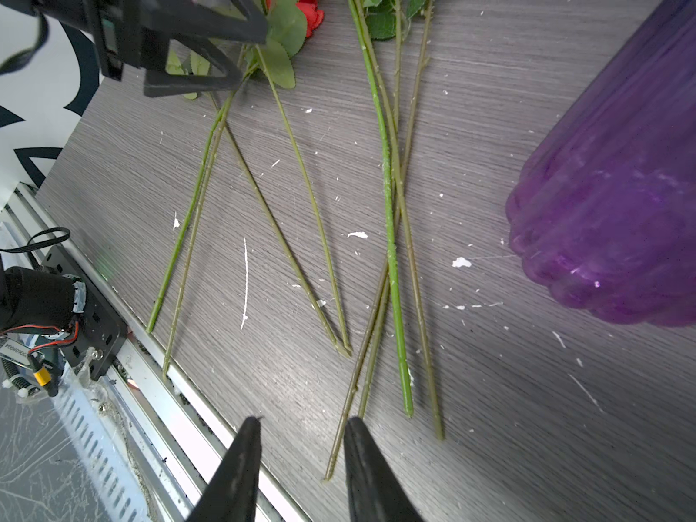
Prompt: Guess how far pixel 535,332 is from the lens.
Response: 19.3 cm

Prompt: Of the two, pixel 607,503 and pixel 96,235, which one is farther back?
Response: pixel 96,235

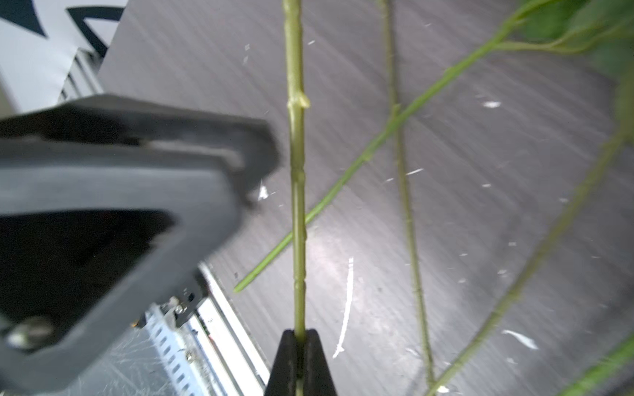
Prompt: Guess how far pixel 284,345 is from the lens.
Response: 8.1 cm

Prompt: Of the two, pixel 214,380 and pixel 471,288, which one is farther back?
Response: pixel 214,380

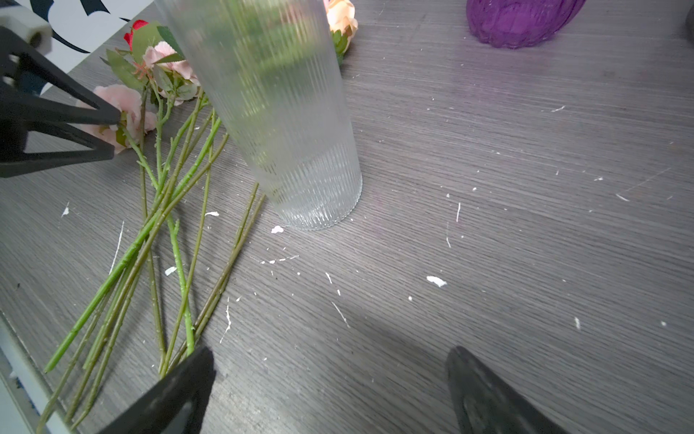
Prompt: Guess how far pixel 484,29 is from the lens.
Response: 26.8 cm

Prompt: Of the two, pixel 575,306 and pixel 574,195, which one is farther back?
Response: pixel 574,195

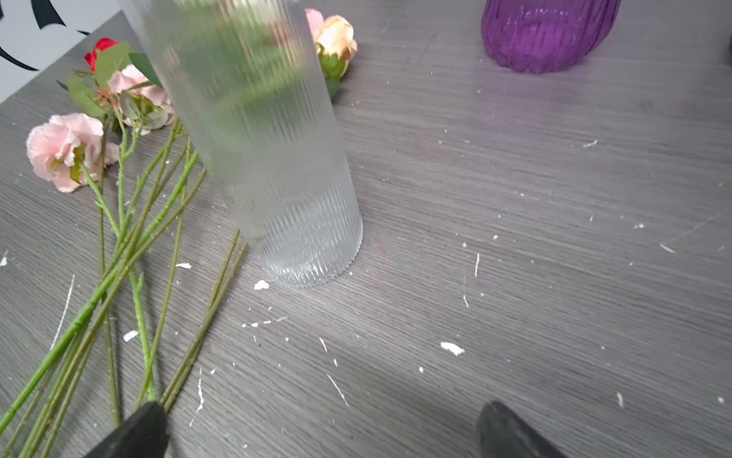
Prompt: Guess how far pixel 509,160 is from the lens.
Response: 27.9 cm

Prompt: Of the two, pixel 122,140 and pixel 18,329, which one is farther back?
Response: pixel 122,140

